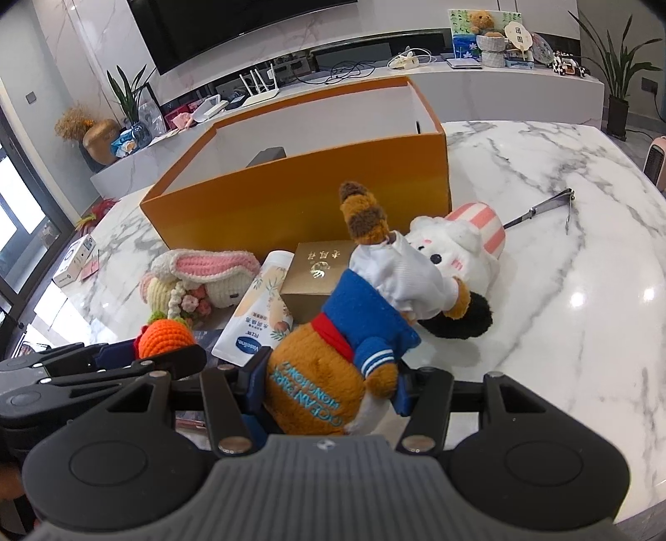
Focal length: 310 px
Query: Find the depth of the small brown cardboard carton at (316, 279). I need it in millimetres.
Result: 212 mm
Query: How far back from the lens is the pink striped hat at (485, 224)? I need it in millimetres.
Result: 190 mm
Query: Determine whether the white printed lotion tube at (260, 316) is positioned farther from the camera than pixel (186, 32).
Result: no
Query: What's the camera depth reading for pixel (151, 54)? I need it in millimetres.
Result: 1160 mm
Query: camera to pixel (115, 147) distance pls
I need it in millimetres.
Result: 1565 mm
